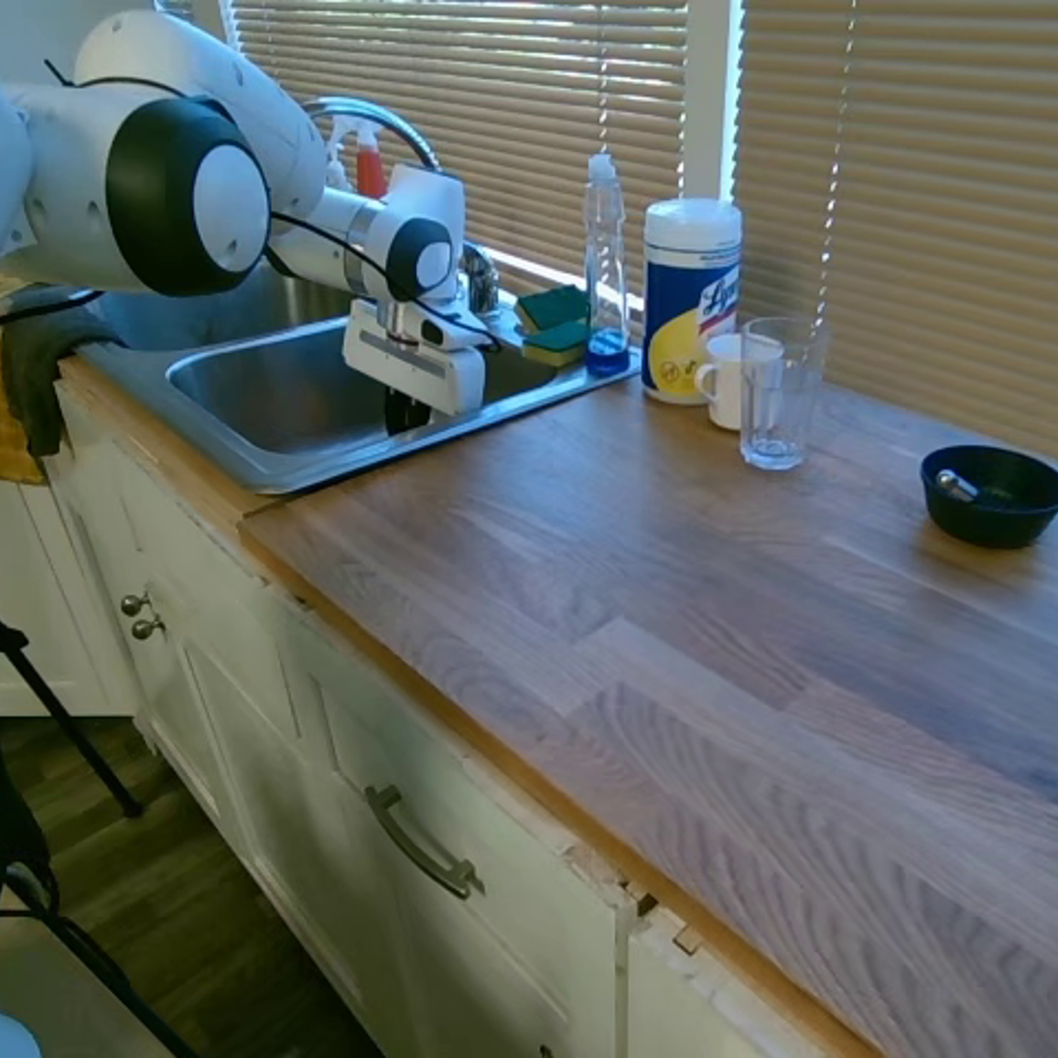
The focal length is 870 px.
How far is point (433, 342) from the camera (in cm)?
95.0
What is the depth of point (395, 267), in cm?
84.0
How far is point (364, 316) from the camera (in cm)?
102.4
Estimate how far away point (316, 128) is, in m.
0.637
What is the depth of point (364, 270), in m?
0.845
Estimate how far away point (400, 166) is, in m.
0.894
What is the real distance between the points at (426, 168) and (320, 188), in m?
0.262
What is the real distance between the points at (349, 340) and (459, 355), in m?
0.180
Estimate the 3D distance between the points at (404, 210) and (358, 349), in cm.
24.3
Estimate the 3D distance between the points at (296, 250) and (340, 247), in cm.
4.8
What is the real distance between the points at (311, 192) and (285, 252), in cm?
23.3
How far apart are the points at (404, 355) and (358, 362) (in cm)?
8.3
